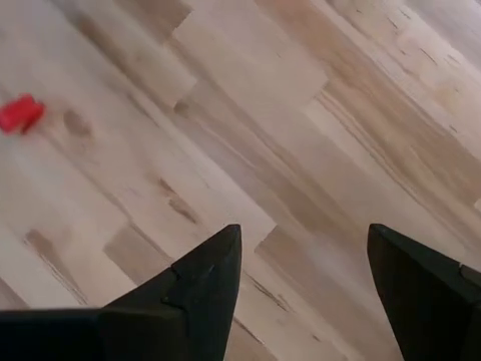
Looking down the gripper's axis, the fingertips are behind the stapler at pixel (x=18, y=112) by 192 mm.
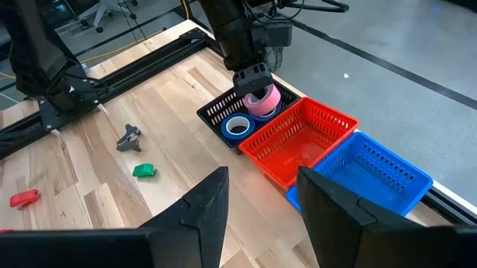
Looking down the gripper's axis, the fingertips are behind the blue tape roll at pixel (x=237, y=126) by 338 mm.
